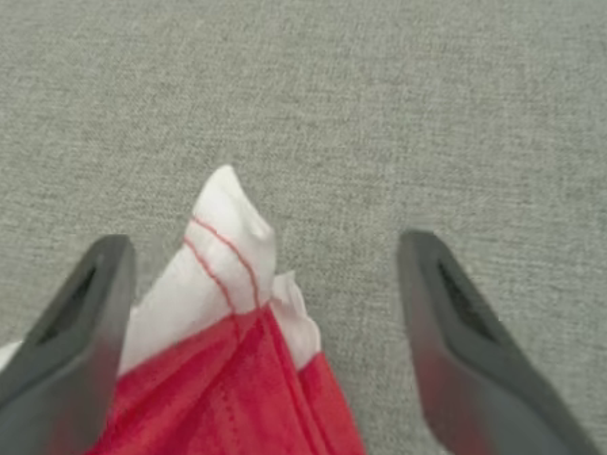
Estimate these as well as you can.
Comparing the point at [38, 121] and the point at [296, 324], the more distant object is the point at [38, 121].
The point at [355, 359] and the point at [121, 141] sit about three inches from each other.
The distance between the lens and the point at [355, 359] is six inches.
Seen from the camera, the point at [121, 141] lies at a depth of seven inches.
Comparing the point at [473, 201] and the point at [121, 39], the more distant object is the point at [121, 39].
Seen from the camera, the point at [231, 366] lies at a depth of five inches.
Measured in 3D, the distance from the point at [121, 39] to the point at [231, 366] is five inches.
